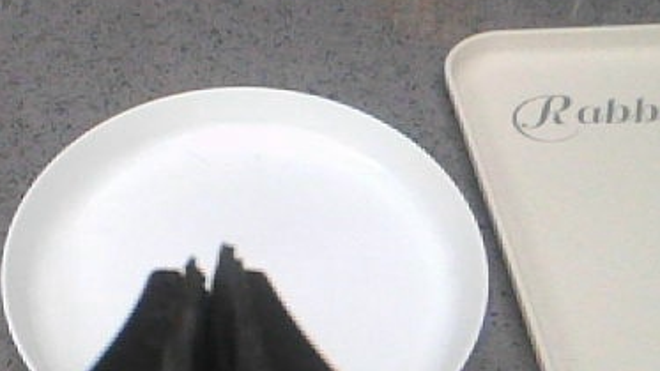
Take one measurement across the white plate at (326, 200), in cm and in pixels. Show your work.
Physical span: about 18.7 cm
Edges: (10, 231), (486, 271)
Span in pixels = sqrt((486 - 10)^2 + (271 - 231)^2) = 478 px
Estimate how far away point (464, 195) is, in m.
0.382
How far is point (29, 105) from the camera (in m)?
0.436
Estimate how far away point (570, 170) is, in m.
0.384
